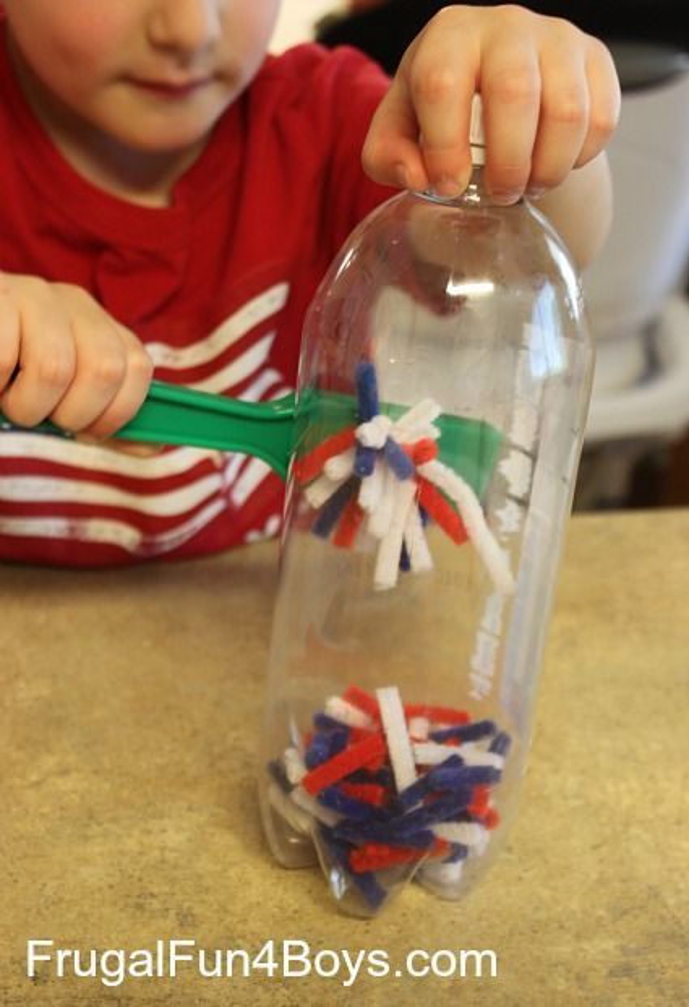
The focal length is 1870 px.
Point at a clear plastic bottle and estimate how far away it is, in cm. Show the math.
Position in the image: (422, 542)
Opposite edges: (370, 912), (474, 127)
Apparent span = √((474 - 370)² + (912 - 127)²) = 792 px
Actual span ≈ 31.1 cm
Depth = focal length · actual span / apparent span = 1870 · 31.1 / 792 = 73.4 cm
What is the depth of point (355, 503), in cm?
71.4
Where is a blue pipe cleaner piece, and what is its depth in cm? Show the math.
Position in the image: (464, 777)
Opposite edges: (433, 779), (500, 774)
Apparent span = √((500 - 433)² + (779 - 774)²) = 67 px
Actual span ≈ 2.5 cm
Depth = focal length · actual span / apparent span = 1870 · 2.5 / 67 = 69.8 cm
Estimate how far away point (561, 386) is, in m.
0.737
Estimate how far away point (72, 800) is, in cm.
76.4
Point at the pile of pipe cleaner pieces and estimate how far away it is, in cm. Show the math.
Position in the image: (391, 790)
Opposite edges: (269, 784), (490, 797)
Apparent span = √((490 - 269)² + (797 - 784)²) = 221 px
Actual span ≈ 8.4 cm
Depth = focal length · actual span / apparent span = 1870 · 8.4 / 221 = 71.1 cm
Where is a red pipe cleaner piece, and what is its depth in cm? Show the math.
Position in the image: (391, 855)
Opposite edges: (349, 861), (448, 848)
Apparent span = √((448 - 349)² + (861 - 848)²) = 100 px
Actual span ≈ 3.8 cm
Depth = focal length · actual span / apparent span = 1870 · 3.8 / 100 = 71.1 cm
